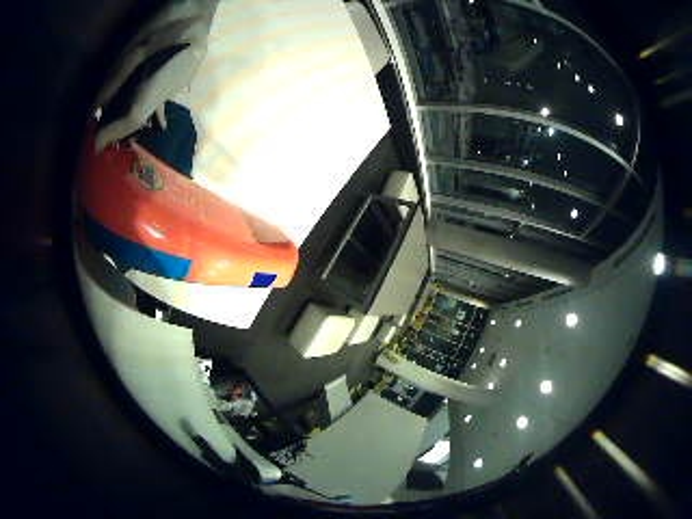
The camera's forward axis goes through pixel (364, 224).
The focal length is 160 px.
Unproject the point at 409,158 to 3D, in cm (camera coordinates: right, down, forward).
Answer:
(60.6, -77.2, 226.6)

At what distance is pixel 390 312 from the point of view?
1463 mm

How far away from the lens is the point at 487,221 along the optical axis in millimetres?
3003

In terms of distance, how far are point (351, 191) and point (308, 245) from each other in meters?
0.647

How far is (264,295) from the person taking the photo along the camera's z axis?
372 mm

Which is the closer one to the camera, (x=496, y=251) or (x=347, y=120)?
(x=347, y=120)

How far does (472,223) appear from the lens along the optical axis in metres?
3.716

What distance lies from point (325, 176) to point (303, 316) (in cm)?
139.5

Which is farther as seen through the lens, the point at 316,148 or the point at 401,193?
the point at 401,193

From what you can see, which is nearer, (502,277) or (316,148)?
(316,148)

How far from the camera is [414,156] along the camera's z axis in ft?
7.253

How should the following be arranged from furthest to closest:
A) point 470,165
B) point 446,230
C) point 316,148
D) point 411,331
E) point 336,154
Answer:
point 411,331 → point 446,230 → point 470,165 → point 336,154 → point 316,148

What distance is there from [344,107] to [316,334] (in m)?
1.604

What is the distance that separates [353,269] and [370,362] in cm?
424.1

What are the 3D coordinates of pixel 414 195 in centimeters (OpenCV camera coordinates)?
(63.0, -22.8, 217.8)

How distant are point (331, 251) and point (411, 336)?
5968 millimetres

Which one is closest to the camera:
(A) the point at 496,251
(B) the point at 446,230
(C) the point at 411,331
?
(A) the point at 496,251

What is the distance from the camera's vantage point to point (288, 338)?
118.5 centimetres

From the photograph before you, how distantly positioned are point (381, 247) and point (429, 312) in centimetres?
515.6

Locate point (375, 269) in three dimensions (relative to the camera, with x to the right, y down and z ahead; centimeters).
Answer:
(10.6, 81.9, 228.2)

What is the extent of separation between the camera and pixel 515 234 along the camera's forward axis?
9.037 ft

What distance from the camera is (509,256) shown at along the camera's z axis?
2411 mm

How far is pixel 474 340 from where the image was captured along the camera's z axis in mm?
4256
